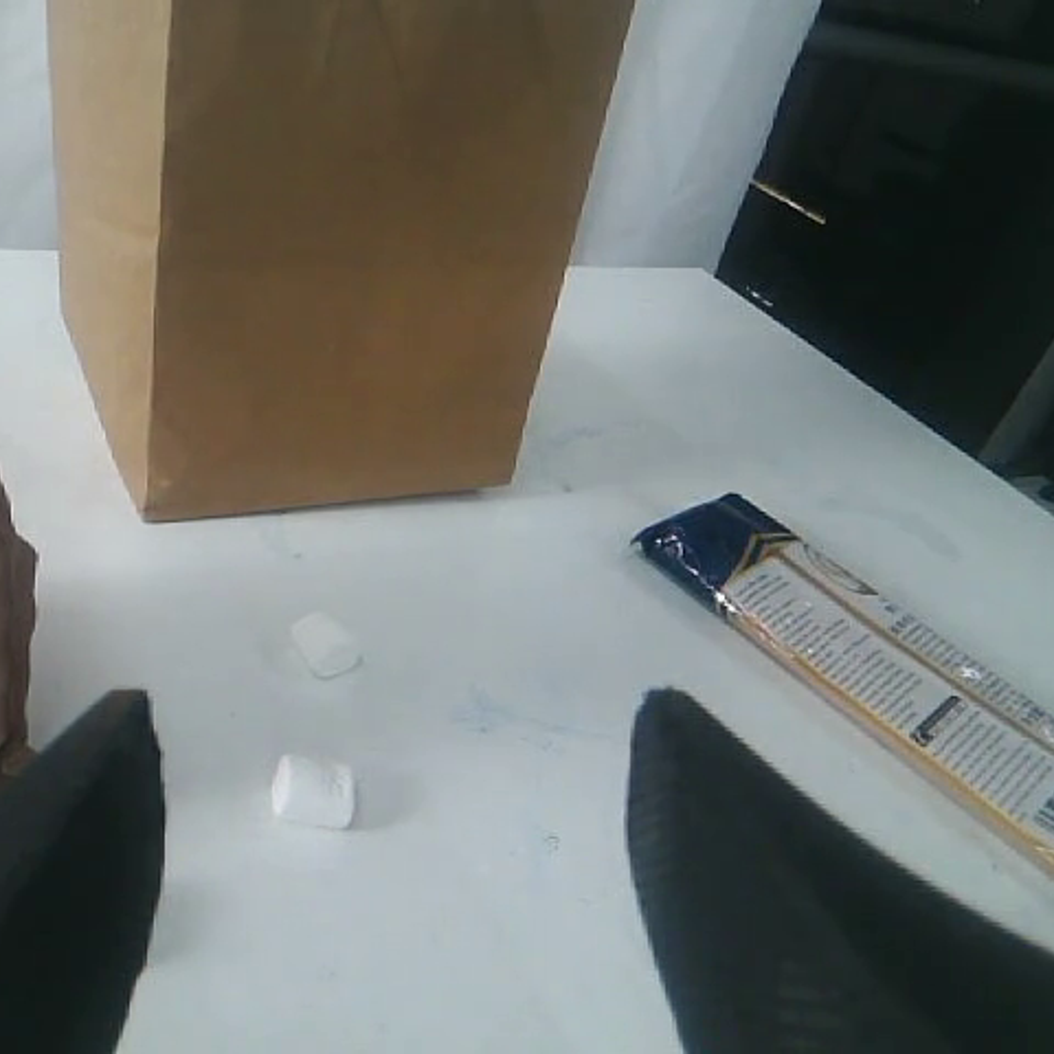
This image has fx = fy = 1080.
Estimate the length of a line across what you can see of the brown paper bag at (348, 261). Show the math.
Real size ≈ 27.2 cm
Edge pixels: (60, 261), (567, 261)
Size in the image = 567 − 60 = 507 px
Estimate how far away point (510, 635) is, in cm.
51.5
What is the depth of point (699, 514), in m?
0.60
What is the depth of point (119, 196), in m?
0.48
